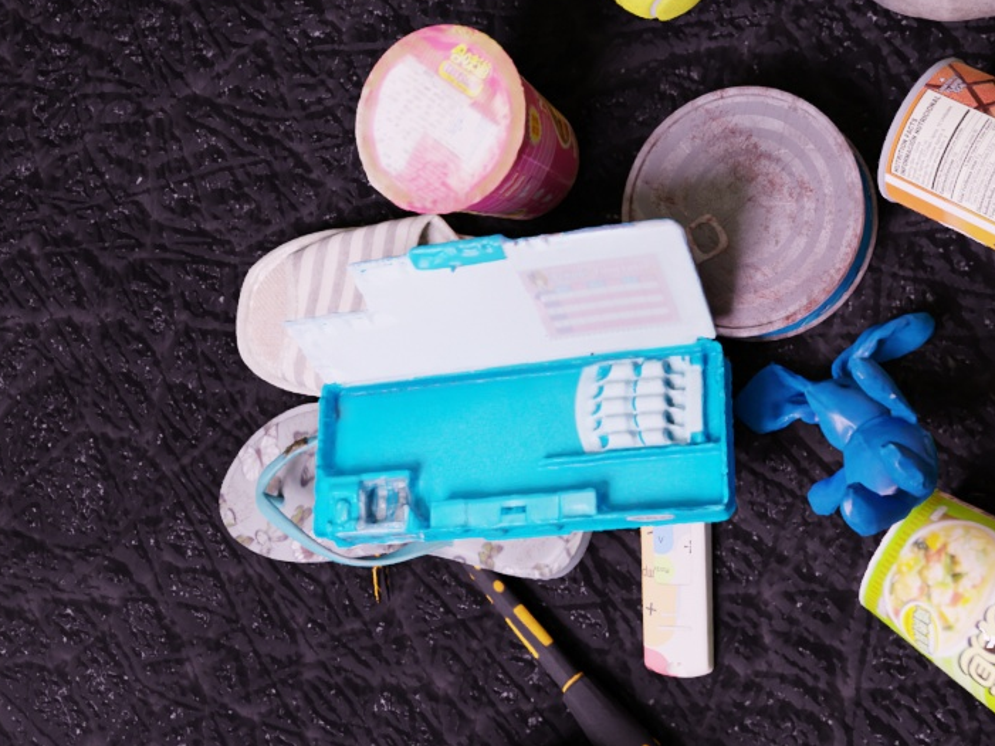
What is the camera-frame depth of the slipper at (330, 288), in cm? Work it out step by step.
Edges: (432, 214), (278, 388)
Real size parallel to the image plane ≈ 13.6 cm
Size in the image = √((432 − 278)² + (388 − 214)²) = 232 px
Focal length ≈ 1300 px
Depth = focal length × real size / size in the image = 1300 × 13.6 / 232 = 76.2 cm
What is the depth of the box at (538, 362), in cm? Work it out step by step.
Edges: (310, 362), (727, 362)
Real size parallel to the image plane ≈ 21.8 cm
Size in the image = 727 − 310 = 417 px
Depth = focal length × real size / size in the image = 1300 × 21.8 / 417 = 68.0 cm
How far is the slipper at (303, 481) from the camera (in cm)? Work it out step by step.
Edges: (255, 431), (560, 577)
Real size parallel to the image plane ≈ 19.5 cm
Size in the image = √((560 − 255)² + (577 − 431)²) = 338 px
Depth = focal length × real size / size in the image = 1300 × 19.5 / 338 = 75.0 cm
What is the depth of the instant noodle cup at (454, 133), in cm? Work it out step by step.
Edges: (355, 137), (575, 137)
Real size parallel to the image plane ≈ 12.1 cm
Size in the image = 575 − 355 = 220 px
Depth = focal length × real size / size in the image = 1300 × 12.1 / 220 = 71.5 cm
